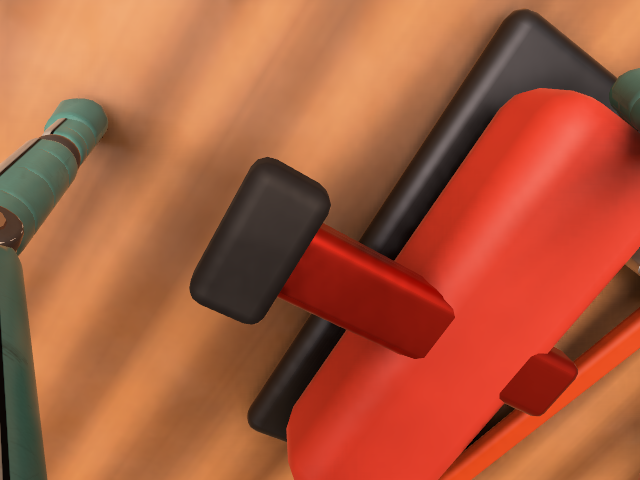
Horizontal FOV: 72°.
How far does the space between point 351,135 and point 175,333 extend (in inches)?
4.57

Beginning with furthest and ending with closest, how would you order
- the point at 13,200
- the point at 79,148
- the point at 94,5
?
the point at 94,5
the point at 79,148
the point at 13,200

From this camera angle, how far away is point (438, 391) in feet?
0.463

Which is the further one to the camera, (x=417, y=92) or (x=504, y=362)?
(x=417, y=92)

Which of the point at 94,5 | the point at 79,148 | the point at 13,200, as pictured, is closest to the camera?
the point at 13,200

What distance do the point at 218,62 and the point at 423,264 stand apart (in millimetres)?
102

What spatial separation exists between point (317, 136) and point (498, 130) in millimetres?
68

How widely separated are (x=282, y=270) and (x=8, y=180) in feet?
0.210

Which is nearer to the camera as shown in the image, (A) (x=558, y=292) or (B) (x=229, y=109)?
(A) (x=558, y=292)

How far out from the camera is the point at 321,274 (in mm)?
121

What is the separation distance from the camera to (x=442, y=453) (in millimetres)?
151

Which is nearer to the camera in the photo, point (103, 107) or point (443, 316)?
point (443, 316)

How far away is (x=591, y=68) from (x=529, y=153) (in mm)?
69

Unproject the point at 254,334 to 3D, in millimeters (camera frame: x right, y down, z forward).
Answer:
(-30, 43, 203)

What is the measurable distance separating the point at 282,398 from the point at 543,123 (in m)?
0.152

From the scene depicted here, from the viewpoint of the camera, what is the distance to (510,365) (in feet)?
0.460

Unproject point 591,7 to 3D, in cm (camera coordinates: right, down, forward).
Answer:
(10.2, -8.7, 16.6)

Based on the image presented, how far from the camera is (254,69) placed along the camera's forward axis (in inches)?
6.35

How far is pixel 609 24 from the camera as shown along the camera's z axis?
169mm

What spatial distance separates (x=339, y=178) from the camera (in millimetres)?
180

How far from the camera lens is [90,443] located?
21.5cm

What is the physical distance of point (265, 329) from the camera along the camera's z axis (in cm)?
20.2

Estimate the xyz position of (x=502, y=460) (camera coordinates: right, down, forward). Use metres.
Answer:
(0.104, 0.125, 0.250)
